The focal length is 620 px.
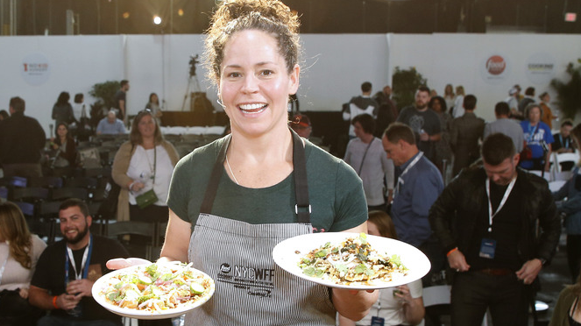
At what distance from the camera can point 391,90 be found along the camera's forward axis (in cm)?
1303

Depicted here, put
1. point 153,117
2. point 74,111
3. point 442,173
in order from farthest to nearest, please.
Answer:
point 74,111, point 442,173, point 153,117

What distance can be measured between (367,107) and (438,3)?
7.88 meters

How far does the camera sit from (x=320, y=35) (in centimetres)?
1468

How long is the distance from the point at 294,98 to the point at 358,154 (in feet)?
12.1

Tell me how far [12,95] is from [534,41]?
11.7 m

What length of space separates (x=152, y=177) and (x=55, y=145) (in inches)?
161

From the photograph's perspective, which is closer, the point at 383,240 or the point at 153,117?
the point at 383,240

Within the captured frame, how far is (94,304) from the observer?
3647 millimetres

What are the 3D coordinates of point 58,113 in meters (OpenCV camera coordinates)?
(-4.02, -0.86, 10.71)

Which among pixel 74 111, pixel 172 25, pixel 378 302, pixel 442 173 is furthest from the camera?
pixel 172 25

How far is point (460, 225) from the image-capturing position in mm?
3650

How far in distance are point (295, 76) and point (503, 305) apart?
251 centimetres

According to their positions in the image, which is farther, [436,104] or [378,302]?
[436,104]

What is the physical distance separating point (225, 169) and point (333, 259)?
350mm

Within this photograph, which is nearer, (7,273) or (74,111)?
(7,273)

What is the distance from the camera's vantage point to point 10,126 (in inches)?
280

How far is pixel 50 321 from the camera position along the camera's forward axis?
357 centimetres

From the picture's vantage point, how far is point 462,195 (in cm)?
365

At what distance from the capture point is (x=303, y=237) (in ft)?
4.65

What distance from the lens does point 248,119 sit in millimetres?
1429

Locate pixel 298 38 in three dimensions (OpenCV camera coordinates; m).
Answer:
(0.02, -0.31, 1.56)

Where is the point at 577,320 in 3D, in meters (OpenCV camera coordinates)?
(1.32, 0.73, 2.86)
